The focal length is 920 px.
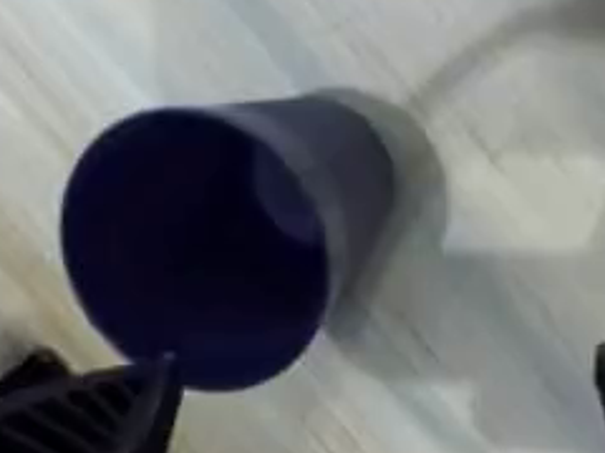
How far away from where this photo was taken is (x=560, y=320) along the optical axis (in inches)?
12.19

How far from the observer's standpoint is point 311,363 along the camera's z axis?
349mm

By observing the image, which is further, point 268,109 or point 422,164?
point 422,164

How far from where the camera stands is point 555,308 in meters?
0.309

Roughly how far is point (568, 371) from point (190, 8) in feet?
0.598

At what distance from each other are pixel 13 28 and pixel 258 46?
0.097 meters

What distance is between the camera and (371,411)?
34.4 cm

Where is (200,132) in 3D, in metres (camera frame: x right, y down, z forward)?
(-0.030, -0.028, 0.280)

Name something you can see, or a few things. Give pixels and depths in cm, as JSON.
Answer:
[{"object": "navy cup", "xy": [220, 240], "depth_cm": 31.5}]

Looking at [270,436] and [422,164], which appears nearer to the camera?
[422,164]

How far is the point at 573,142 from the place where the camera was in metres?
0.295

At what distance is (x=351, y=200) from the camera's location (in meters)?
0.260

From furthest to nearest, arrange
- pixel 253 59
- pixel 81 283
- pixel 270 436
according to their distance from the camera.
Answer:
1. pixel 270 436
2. pixel 253 59
3. pixel 81 283

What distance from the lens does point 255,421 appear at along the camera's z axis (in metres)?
0.363

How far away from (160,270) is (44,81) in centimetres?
11.7

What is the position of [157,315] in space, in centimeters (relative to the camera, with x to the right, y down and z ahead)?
(-4.1, 2.6, 26.6)

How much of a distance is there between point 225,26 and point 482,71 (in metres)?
0.091

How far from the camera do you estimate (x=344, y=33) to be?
0.314m
